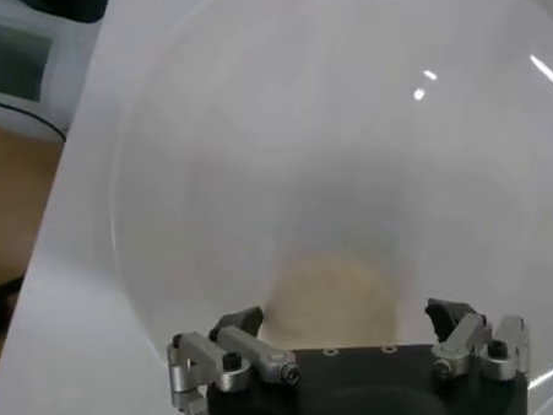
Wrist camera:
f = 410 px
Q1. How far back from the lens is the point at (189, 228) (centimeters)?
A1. 25.3

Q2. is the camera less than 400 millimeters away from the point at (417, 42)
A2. yes

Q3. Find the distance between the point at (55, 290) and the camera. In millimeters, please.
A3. 253

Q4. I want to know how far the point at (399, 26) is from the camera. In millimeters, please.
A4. 258

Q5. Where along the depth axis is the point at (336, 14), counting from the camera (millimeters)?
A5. 257

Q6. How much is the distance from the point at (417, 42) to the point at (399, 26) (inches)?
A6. 0.6

